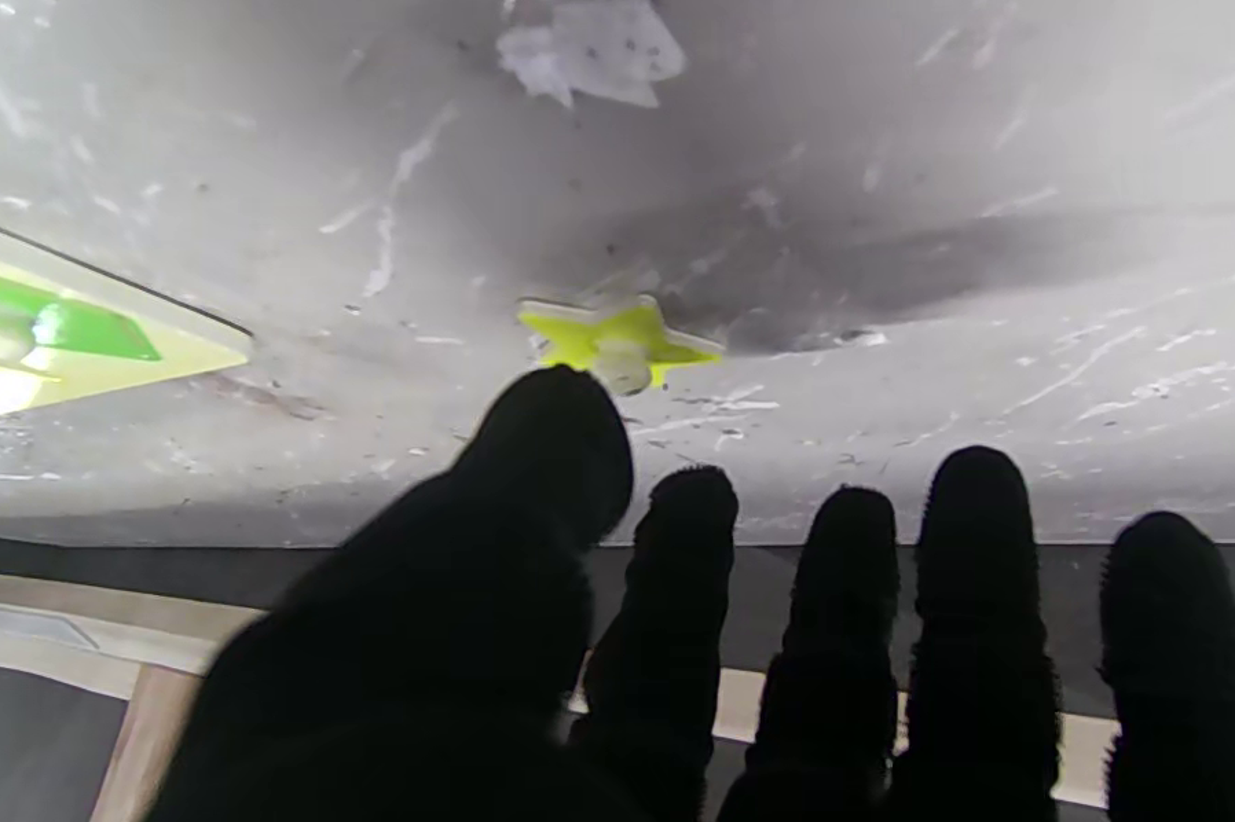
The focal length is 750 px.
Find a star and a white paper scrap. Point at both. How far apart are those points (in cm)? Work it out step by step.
Star: pixel (618, 347), depth ≈ 17.1 cm
White paper scrap: pixel (596, 50), depth ≈ 8.9 cm
Offset across the image ≈ 2.5 cm
Depth offset = 17.1 - 8.9 = 8.2 cm
Distance = sqrt(offset across the image^2 + depth offset^2) = sqrt(2.5^2 + 8.2^2) = 8.6 cm
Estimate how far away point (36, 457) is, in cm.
36.7
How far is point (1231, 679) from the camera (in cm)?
11.2
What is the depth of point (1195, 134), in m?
0.095
